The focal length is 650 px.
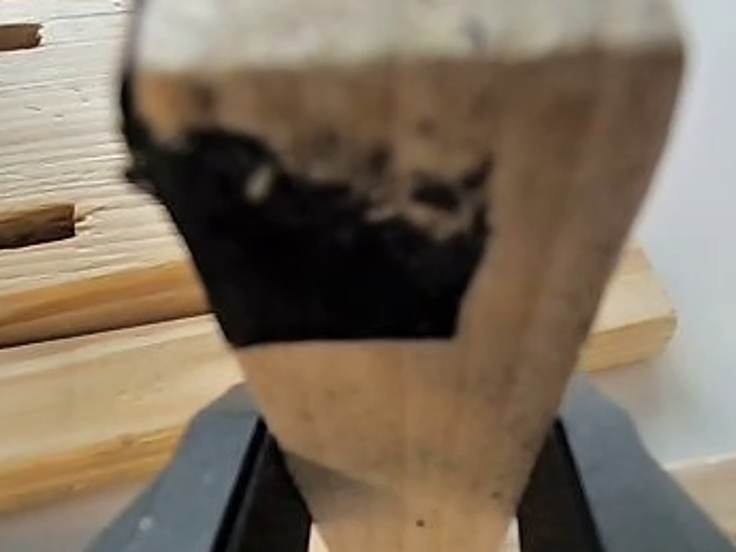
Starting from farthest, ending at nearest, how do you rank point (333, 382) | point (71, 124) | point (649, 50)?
point (71, 124)
point (333, 382)
point (649, 50)

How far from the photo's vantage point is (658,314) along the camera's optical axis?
7.07 inches

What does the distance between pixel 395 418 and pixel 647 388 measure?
0.152m

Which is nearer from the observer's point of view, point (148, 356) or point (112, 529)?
point (112, 529)

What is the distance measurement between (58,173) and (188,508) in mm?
154

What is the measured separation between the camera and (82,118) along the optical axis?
0.208 m

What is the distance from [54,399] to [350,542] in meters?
0.097

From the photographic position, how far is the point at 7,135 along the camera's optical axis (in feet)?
0.658

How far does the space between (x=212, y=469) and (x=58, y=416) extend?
0.333ft

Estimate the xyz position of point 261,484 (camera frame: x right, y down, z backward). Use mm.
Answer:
(-11, 22, -67)

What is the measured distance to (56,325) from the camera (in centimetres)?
17.1

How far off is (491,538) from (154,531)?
0.045 metres

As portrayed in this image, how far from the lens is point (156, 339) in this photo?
0.544ft

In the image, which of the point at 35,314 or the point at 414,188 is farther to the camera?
the point at 35,314

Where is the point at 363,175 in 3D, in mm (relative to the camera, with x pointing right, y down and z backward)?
(0, -7, -44)

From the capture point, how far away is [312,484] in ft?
0.243

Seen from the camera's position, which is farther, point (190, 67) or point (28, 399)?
point (28, 399)

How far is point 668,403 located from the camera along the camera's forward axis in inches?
7.31

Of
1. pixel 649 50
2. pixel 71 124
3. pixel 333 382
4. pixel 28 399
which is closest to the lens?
pixel 649 50

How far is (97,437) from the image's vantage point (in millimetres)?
150

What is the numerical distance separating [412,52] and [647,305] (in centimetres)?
16.4

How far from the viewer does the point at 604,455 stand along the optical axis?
6.4 cm

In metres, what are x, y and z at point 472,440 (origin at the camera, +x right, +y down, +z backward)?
(0.011, 0.017, -0.064)
